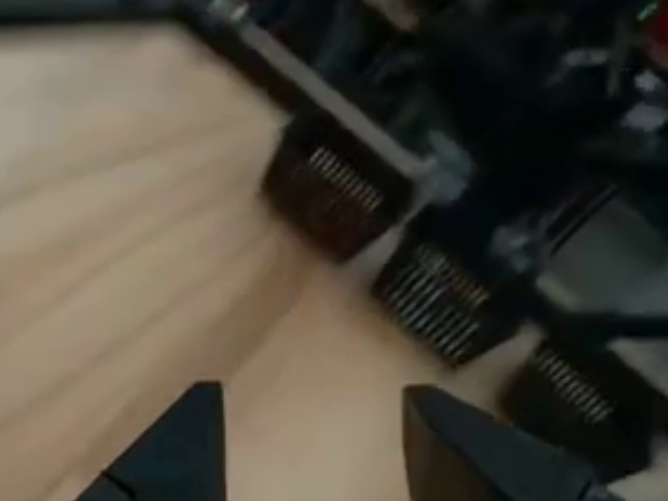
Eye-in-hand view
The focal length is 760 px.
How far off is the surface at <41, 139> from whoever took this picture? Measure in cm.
It's roughly 44.4 cm from the lens.

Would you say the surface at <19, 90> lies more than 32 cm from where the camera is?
yes

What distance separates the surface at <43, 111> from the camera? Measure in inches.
Around 18.5 in.

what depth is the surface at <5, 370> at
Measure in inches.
11.7 in from the camera.

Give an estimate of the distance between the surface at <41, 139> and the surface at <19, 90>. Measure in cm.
~5.2 cm

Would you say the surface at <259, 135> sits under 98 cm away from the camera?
yes

